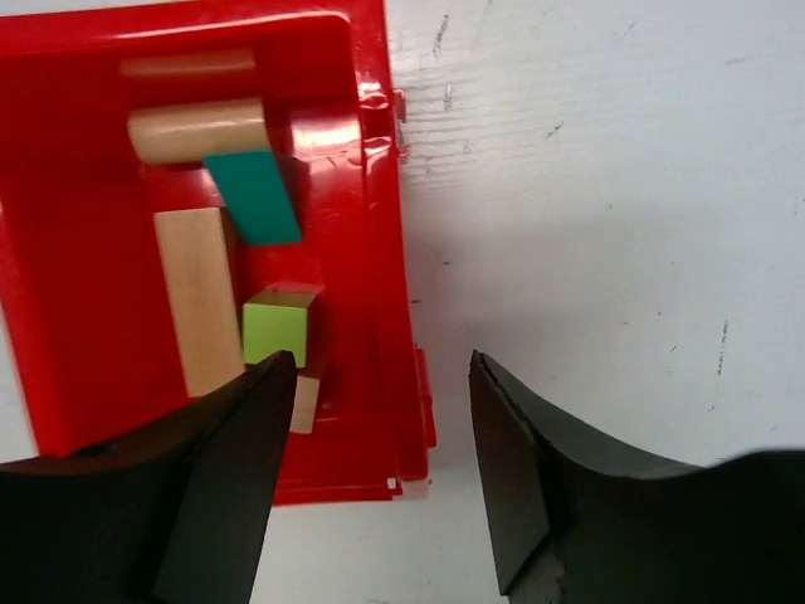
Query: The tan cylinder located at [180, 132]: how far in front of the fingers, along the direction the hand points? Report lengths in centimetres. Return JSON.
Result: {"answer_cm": 7.9}
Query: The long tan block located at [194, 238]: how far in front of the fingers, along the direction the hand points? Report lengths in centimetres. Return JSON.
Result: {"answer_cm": 5.7}
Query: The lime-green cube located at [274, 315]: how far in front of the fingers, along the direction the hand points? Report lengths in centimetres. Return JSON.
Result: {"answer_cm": 3.9}
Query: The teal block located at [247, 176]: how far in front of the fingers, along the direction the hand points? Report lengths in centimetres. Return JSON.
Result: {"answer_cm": 7.1}
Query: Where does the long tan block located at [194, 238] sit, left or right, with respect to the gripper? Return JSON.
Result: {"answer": "left"}
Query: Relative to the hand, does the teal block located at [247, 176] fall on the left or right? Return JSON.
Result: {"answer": "left"}
